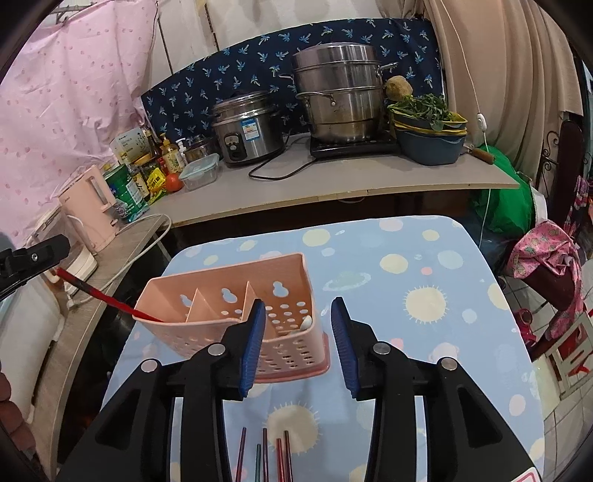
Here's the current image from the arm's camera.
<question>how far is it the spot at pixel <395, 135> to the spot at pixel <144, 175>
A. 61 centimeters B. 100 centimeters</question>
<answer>B.</answer>
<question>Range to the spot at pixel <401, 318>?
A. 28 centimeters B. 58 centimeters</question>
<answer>A.</answer>
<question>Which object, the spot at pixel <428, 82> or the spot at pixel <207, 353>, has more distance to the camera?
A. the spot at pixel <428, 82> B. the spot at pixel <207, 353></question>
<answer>A.</answer>
